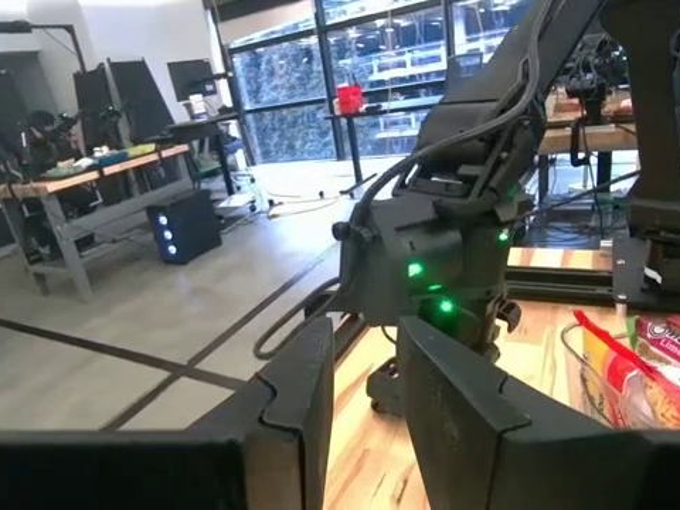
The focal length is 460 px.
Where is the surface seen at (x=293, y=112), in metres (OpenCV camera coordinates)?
(-0.531, -1.627, 5.254)

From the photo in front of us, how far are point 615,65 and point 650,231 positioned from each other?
131.9 centimetres

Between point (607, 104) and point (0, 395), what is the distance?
3.020 m

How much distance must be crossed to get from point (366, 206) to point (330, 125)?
503.5cm

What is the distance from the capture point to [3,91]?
3.523m

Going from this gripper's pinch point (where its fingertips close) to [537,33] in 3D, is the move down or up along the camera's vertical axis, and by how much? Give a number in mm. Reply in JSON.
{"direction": "up", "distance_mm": 177}

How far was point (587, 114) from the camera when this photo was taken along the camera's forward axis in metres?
1.657

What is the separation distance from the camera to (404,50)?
14.658ft

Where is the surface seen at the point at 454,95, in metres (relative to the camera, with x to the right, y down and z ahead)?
(0.084, -0.117, 0.340)

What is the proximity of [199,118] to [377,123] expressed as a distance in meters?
1.884

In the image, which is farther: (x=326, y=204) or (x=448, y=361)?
(x=326, y=204)

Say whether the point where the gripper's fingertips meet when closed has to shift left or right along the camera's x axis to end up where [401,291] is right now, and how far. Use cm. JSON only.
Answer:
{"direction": "right", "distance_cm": 3.0}

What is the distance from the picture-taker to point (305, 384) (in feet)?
0.230

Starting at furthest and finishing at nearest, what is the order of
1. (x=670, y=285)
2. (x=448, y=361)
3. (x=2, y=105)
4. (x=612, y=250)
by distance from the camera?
(x=2, y=105) > (x=612, y=250) > (x=670, y=285) > (x=448, y=361)

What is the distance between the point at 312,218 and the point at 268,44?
223.6 cm

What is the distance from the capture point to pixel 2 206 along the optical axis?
3276 millimetres

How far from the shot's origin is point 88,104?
136.34 inches

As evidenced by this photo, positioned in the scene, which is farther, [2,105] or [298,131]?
[298,131]

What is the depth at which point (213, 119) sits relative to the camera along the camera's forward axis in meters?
4.036

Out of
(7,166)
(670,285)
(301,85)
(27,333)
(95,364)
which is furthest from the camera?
(301,85)

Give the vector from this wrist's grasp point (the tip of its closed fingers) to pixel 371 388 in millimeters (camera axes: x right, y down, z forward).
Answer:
(16, 80, 233)

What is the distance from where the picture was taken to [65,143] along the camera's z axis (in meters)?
3.307

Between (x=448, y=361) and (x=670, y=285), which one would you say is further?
(x=670, y=285)

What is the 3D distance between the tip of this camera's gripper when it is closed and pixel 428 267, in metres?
0.186

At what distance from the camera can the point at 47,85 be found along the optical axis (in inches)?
149.78

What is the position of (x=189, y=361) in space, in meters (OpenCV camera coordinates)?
(-0.749, 0.531, 2.249)

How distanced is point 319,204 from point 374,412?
419.2cm
